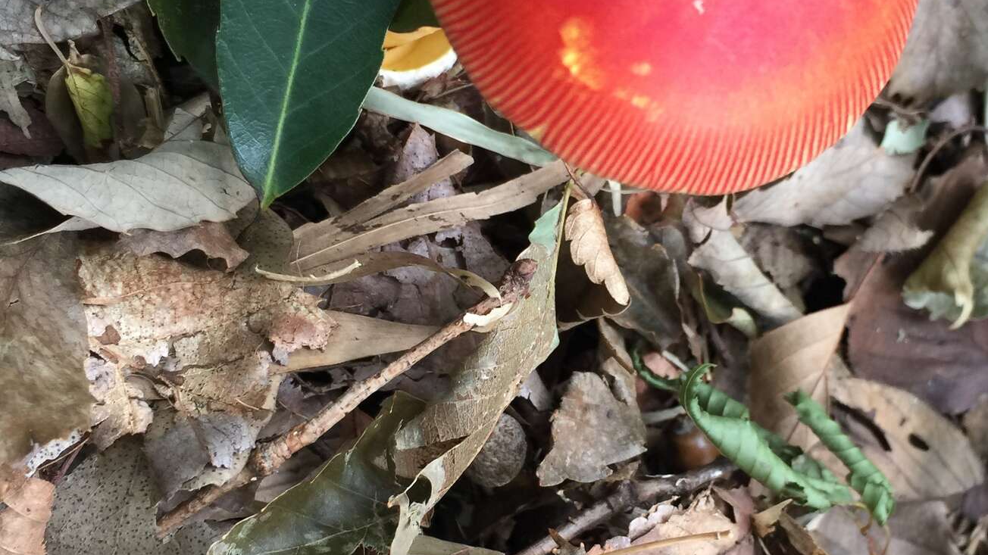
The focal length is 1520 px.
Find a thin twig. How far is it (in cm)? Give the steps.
Position in the image: (352, 397)
Edge pixels: (160, 534), (533, 273)
Apparent size = √((533 − 160)² + (534 − 273)²) = 455 px
True size ≈ 8.6 cm
Depth = focal length × true size ÷ apparent size = 1520 × 8.6 ÷ 455 = 28.7 cm
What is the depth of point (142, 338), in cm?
28.4
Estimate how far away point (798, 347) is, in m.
0.355
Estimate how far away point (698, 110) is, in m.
0.234
